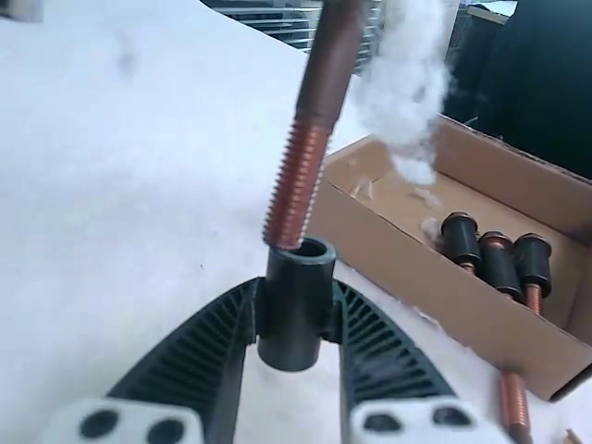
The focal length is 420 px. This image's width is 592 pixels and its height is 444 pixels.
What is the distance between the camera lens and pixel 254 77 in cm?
45.0

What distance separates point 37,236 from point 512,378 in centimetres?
23.6

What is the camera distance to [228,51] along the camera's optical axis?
505 mm

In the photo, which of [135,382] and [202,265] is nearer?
[135,382]

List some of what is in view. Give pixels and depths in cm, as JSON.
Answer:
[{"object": "sleeve", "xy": [297, 287], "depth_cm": 11.7}]

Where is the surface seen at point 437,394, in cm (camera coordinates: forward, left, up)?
(8.3, -2.6, -3.4)

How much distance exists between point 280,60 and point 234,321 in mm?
465

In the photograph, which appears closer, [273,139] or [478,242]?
[478,242]

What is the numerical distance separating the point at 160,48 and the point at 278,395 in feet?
1.38

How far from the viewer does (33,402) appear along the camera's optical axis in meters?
0.15

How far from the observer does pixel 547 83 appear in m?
0.57

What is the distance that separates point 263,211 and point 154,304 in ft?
0.31

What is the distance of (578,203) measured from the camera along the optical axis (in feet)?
0.94

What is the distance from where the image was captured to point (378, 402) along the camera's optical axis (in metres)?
0.08

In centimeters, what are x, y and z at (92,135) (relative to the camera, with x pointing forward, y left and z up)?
(29.3, 14.8, 6.1)

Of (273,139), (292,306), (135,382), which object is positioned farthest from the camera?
(273,139)

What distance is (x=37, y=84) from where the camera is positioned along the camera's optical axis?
1.107 ft

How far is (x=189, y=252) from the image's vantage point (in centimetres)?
22.1
